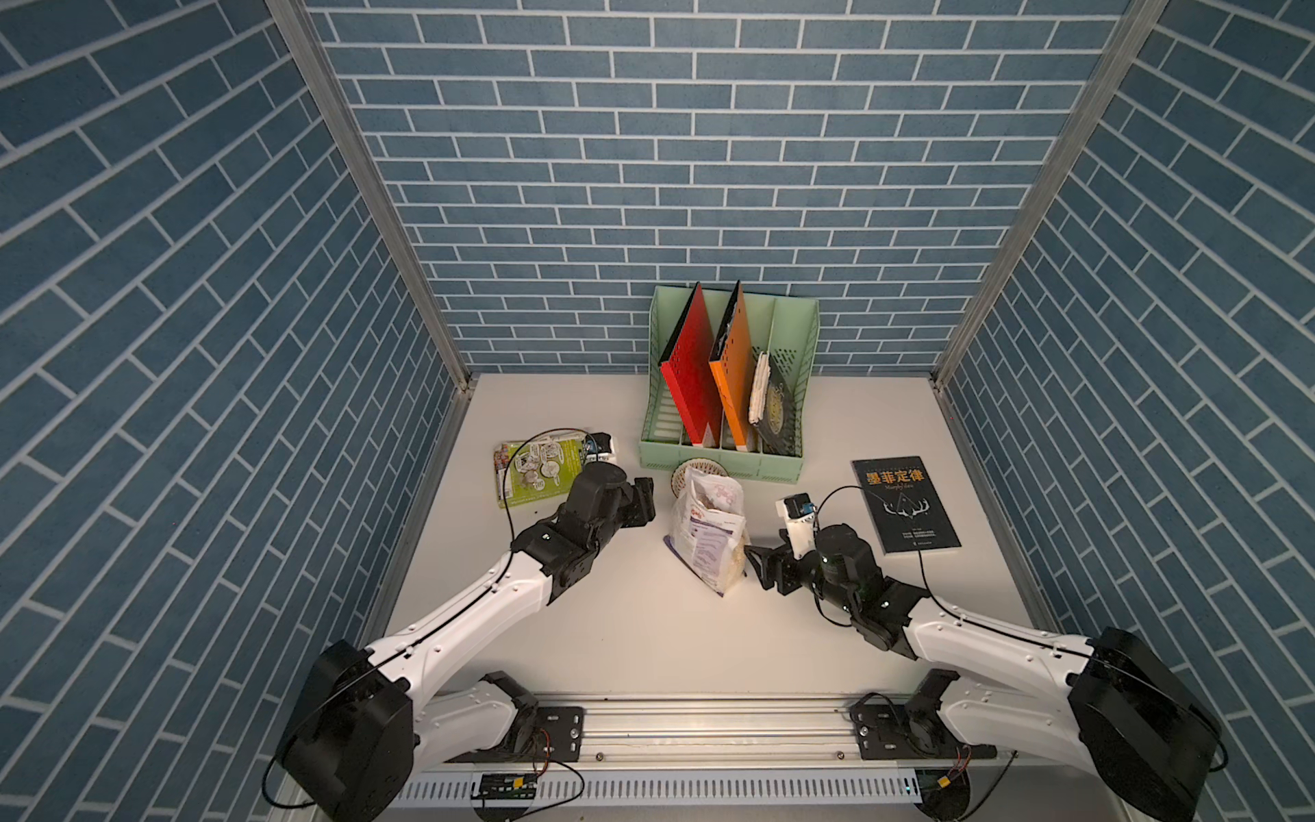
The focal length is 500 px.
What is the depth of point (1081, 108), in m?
0.808
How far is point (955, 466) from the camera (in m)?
1.084
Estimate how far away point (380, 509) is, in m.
0.942
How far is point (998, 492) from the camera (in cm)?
107.8
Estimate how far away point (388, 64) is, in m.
0.769
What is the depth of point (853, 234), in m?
0.982
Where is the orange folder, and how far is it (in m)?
(735, 372), 0.935 m
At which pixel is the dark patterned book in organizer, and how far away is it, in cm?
(780, 427), 101.6 cm
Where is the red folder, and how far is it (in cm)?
(690, 372), 87.6 cm
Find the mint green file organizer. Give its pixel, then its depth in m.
(787, 325), 1.050 m
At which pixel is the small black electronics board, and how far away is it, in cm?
(515, 784), 72.8 cm
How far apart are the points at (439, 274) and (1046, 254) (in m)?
1.186
